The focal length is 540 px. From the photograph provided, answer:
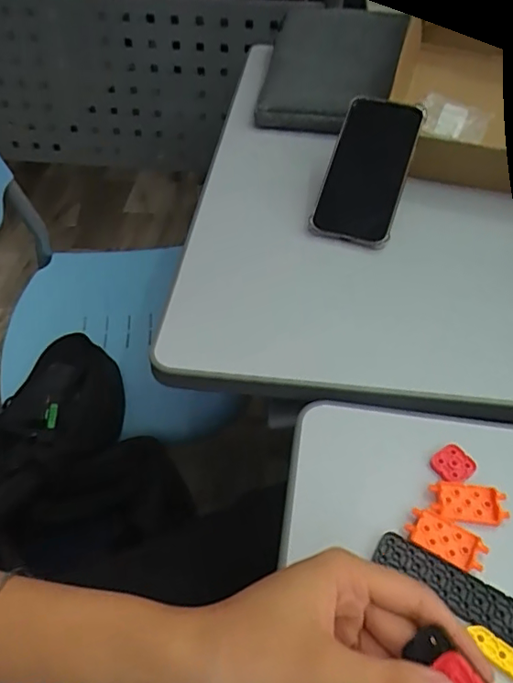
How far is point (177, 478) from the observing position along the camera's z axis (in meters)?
0.716

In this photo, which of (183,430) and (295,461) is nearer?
(295,461)

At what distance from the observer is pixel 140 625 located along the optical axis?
27.1 centimetres

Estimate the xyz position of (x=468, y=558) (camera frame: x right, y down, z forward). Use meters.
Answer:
(0.131, 0.134, 0.335)

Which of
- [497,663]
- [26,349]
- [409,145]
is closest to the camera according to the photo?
[497,663]

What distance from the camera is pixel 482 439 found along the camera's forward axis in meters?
0.399

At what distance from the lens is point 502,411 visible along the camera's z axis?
16.35 inches

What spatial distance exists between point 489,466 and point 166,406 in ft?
1.692

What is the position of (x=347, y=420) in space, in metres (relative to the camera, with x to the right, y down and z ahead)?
(0.069, 0.060, 0.409)

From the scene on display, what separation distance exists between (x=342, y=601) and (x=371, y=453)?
0.145 m

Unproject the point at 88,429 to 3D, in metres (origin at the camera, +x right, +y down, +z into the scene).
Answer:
(-0.232, 0.122, 0.752)

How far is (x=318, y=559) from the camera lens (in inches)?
11.01

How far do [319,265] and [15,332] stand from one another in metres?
0.693

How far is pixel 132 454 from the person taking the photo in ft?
2.278

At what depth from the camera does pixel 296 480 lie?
1.260 feet

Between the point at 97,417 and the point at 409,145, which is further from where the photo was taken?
the point at 97,417

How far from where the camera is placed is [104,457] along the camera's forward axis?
2.235 ft

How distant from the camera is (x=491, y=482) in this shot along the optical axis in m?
0.376

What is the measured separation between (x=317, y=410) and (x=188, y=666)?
0.667ft

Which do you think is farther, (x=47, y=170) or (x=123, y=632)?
(x=47, y=170)

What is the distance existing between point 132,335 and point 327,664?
0.697m

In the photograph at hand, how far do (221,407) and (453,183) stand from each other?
1.368ft

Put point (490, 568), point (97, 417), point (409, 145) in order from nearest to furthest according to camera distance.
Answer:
1. point (490, 568)
2. point (409, 145)
3. point (97, 417)
